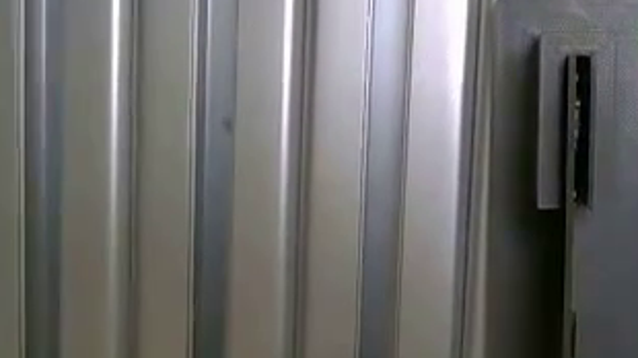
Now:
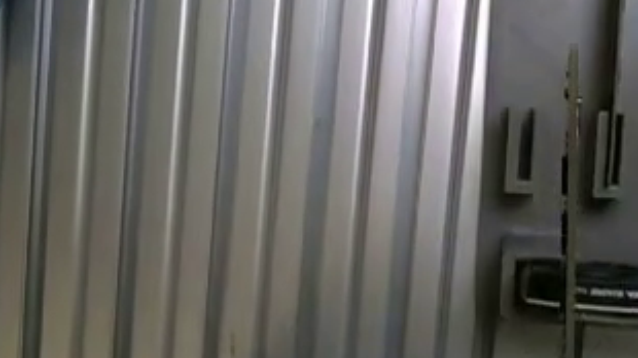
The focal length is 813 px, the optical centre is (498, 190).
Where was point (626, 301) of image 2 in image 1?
out of view
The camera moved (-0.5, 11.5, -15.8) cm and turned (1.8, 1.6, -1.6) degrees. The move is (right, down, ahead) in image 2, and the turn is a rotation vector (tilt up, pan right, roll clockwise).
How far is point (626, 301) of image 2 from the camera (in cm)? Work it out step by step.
Match in image 1: out of view, so can't triangulate
Estimated depth ≈ 28.0 cm
